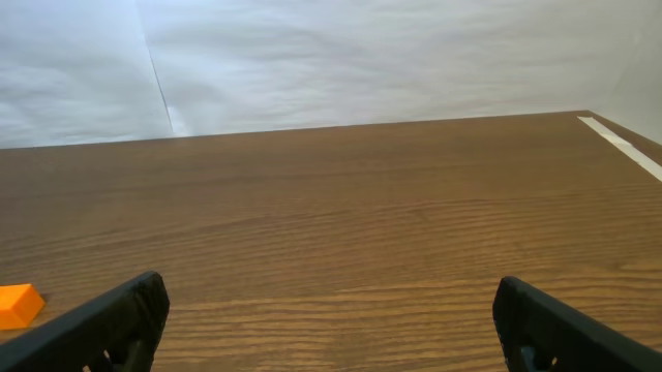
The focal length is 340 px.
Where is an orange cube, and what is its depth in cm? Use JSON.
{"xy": [22, 301], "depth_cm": 28.5}
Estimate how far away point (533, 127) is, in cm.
59.5
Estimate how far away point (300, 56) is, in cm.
55.4
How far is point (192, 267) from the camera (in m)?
0.34
